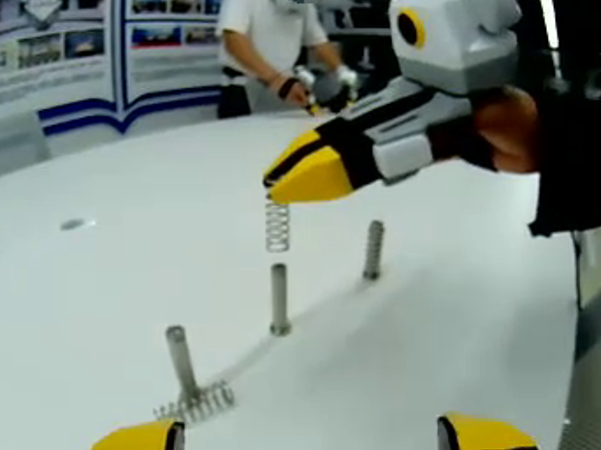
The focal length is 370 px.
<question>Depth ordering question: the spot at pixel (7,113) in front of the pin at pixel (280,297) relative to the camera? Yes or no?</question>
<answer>No.</answer>
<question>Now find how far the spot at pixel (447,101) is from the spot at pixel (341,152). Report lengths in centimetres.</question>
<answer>Best guess: 7.3 centimetres.</answer>
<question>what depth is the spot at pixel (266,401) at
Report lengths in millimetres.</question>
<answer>222 millimetres, roughly.</answer>
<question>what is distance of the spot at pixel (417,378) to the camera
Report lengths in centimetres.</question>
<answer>Looks like 24.0 centimetres.</answer>
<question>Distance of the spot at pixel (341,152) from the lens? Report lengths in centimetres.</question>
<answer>I'd estimate 20.9 centimetres.</answer>
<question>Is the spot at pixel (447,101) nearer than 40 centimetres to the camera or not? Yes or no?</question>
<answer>Yes.</answer>
